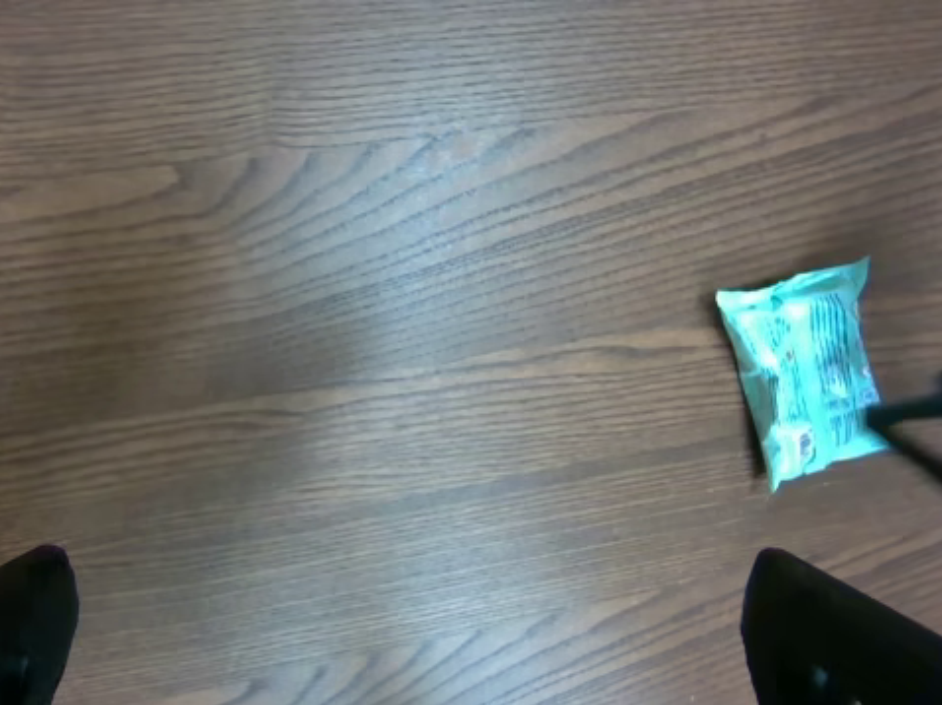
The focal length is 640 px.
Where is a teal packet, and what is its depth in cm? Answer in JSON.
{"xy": [789, 321], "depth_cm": 37.2}
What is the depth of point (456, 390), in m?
0.358
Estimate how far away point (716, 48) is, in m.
0.351
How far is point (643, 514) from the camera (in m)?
0.388
